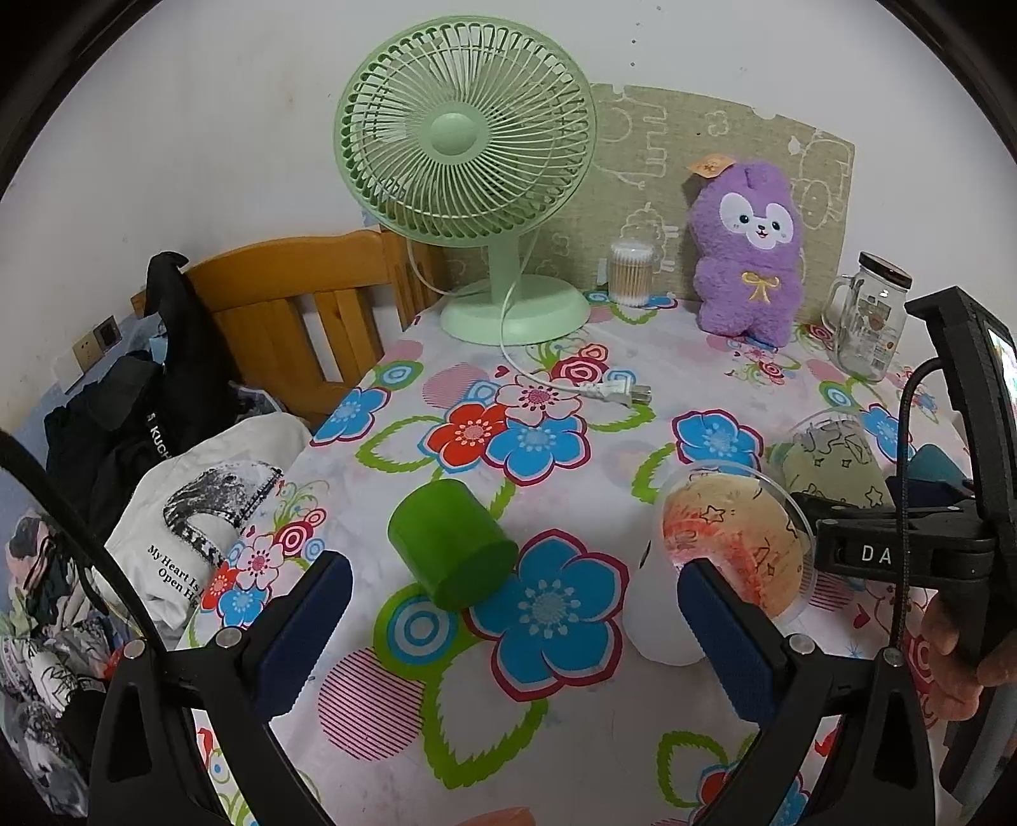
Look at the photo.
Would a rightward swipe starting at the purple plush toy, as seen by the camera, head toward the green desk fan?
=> no
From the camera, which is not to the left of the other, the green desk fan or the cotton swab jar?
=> the cotton swab jar
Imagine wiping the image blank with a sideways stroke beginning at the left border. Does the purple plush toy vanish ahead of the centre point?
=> no
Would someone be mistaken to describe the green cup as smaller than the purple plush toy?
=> no
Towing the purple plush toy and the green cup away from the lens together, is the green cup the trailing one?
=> yes
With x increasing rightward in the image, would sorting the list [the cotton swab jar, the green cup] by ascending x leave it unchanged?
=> no
